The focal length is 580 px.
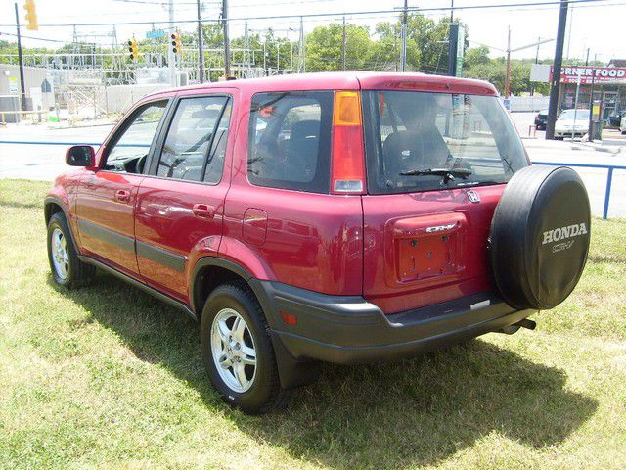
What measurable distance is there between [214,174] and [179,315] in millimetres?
1921

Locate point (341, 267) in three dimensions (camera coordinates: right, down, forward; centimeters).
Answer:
(14, 16, 276)

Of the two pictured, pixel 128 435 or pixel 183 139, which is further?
pixel 183 139

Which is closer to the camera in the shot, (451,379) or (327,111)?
(327,111)

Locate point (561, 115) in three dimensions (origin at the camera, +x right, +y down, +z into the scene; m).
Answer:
(14.15, -6.81, 33.00)

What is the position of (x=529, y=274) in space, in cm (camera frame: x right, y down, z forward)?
(117, 21, 314)

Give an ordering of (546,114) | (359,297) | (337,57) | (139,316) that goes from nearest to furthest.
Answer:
(359,297) < (139,316) < (546,114) < (337,57)

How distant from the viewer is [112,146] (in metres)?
4.88

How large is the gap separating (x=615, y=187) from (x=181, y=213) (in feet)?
40.6

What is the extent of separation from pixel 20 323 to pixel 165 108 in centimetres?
223

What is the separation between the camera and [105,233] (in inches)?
187

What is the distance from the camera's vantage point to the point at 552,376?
3.91 metres

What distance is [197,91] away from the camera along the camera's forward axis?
402 cm

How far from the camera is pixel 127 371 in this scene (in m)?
4.00

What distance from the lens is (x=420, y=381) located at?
381cm

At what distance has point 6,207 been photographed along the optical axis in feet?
33.0

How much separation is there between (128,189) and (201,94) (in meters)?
0.97

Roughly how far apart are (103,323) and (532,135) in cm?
3537

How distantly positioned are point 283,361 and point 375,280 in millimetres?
717

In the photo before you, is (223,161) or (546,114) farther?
(546,114)

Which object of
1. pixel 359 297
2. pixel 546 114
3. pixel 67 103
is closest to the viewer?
pixel 359 297

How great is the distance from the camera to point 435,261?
3.01m

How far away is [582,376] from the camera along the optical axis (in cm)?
391
